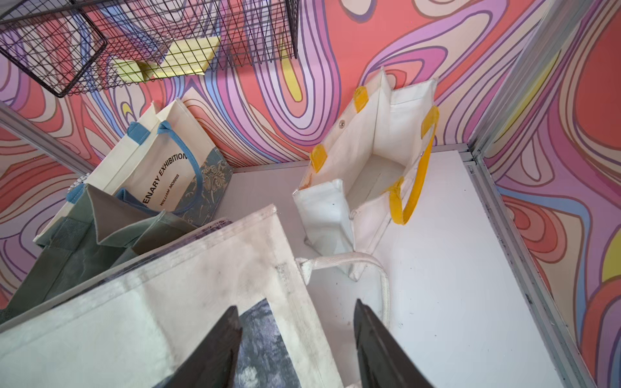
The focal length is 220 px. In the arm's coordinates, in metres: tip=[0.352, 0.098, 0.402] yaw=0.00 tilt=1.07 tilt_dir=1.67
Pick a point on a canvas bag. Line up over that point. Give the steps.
Canvas bag: pixel (167, 294)
Where the gripper would land: (336, 344)
Error right in the picture ≈ -0.122 m
Error up in the picture ≈ 0.024 m
Picture right, in the arm's axes = (cos(yaw), sin(yaw)) = (cos(0.00), sin(0.00)) = (1.000, 0.000)
Picture up, in the arm's axes = (-sin(yaw), cos(yaw)) = (0.000, 1.000)
Move = error right × picture right + error up × picture up = -0.122 × (1.000, 0.000) + 0.024 × (0.000, 1.000) = (-0.122, 0.024) m
New position = tip + move = (0.352, 0.098) + (-0.122, 0.024) = (0.230, 0.122) m
Length of the move = √((-0.122)² + 0.024²) = 0.124 m
Lined up before moving (within 0.02 m)? 0.124 ≥ 0.02, so no
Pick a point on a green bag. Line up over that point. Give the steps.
Green bag: pixel (106, 232)
Where the gripper would land: (336, 344)
Error right in the picture ≈ -0.295 m
Error up in the picture ≈ 0.115 m
Picture right, in the arm's axes = (cos(yaw), sin(yaw)) = (cos(0.00), sin(0.00)) = (1.000, 0.000)
Picture up, in the arm's axes = (-sin(yaw), cos(yaw)) = (0.000, 1.000)
Move = error right × picture right + error up × picture up = -0.295 × (1.000, 0.000) + 0.115 × (0.000, 1.000) = (-0.295, 0.115) m
New position = tip + move = (0.352, 0.098) + (-0.295, 0.115) = (0.057, 0.213) m
Length of the move = √((-0.295)² + 0.115²) = 0.317 m
Lined up before moving (within 0.02 m)? 0.317 ≥ 0.02, so no
